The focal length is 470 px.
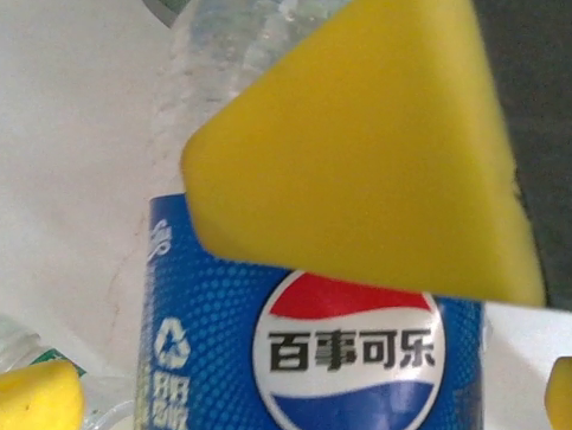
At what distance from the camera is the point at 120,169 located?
322 mm

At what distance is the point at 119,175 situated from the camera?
319 millimetres

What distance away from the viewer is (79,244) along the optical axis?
0.924 ft

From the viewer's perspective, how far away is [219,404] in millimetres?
64

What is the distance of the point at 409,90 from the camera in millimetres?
42

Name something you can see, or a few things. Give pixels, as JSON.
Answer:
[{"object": "blue Pepsi label", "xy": [340, 377]}]

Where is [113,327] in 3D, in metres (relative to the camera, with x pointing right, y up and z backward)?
(-0.097, -0.063, -0.265)

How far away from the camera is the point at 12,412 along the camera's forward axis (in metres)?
0.08

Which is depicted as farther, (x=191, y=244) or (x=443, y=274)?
(x=191, y=244)

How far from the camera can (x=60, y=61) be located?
349 millimetres

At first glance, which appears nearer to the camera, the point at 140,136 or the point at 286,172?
the point at 286,172

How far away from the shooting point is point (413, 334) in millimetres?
66

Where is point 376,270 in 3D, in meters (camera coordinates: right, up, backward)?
(0.009, -0.005, -0.046)

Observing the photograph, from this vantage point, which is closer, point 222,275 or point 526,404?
point 222,275

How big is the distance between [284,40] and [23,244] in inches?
9.49

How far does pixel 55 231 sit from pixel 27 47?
0.15 meters

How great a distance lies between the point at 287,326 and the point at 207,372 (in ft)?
0.04
